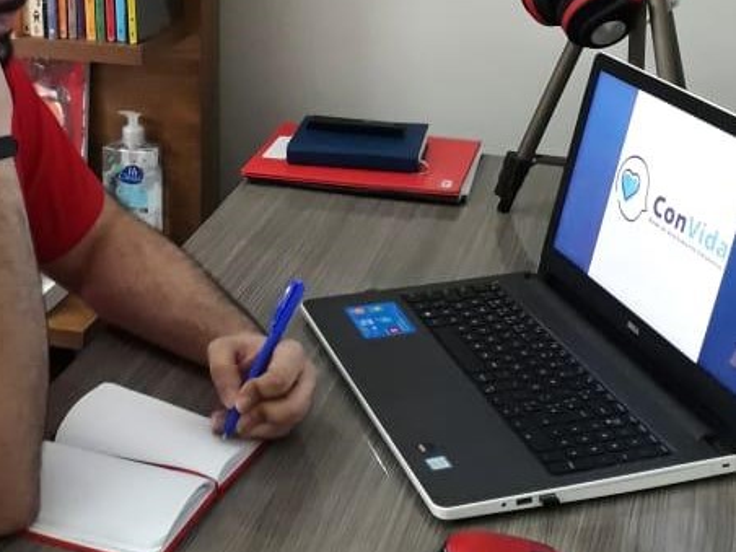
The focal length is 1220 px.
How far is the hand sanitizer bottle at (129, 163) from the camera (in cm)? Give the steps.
Endpoints: (138, 112), (142, 220)
Real size ≈ 17.7 cm
Size in the image = √((142 - 138)² + (220 - 112)²) = 108 px
Depth = focal length × real size / size in the image = 1220 × 17.7 / 108 = 199.9 cm
